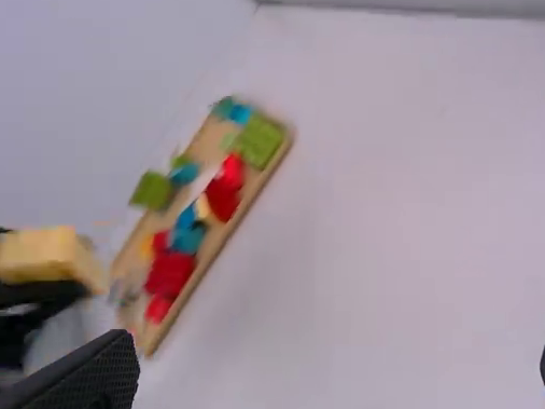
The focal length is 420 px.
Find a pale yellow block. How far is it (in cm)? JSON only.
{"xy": [28, 255], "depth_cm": 20.4}
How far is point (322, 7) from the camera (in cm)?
68.0
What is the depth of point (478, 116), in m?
0.382
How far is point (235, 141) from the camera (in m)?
0.603
